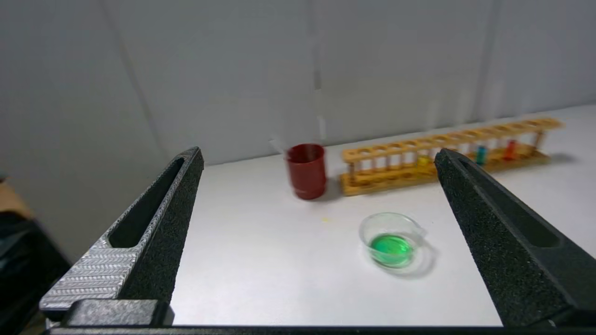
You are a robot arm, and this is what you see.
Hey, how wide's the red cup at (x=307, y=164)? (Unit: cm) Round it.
7 cm
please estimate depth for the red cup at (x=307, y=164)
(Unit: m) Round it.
0.56 m
